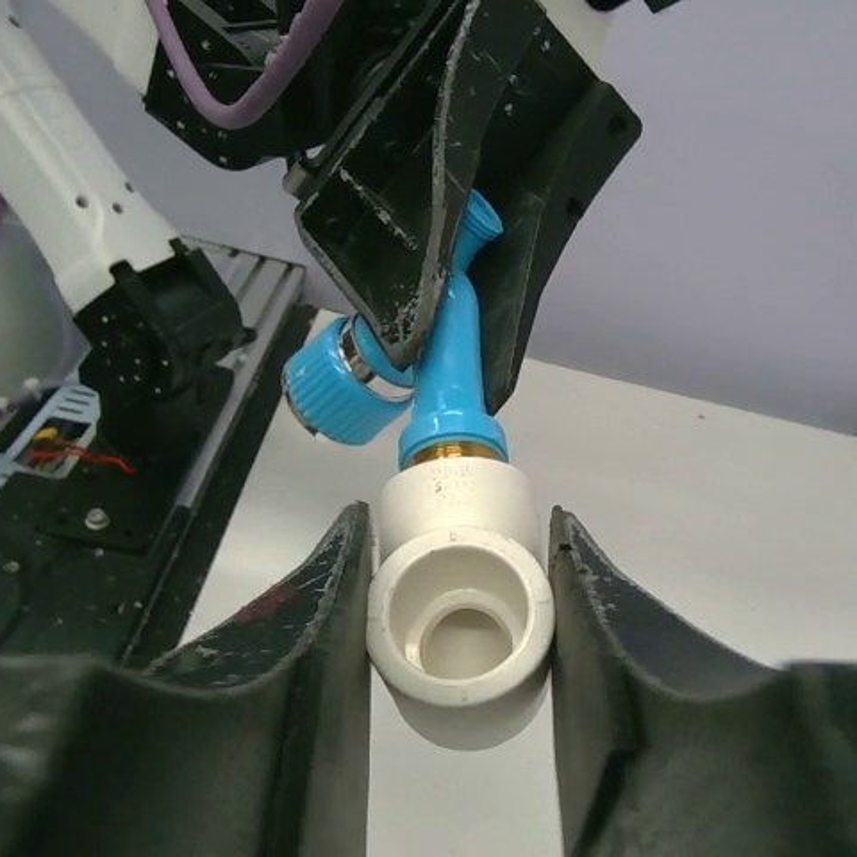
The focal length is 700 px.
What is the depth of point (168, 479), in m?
0.487
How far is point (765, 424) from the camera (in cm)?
76.9
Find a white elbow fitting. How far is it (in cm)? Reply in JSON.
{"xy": [461, 602], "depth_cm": 13.1}
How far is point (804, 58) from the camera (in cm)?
62.4
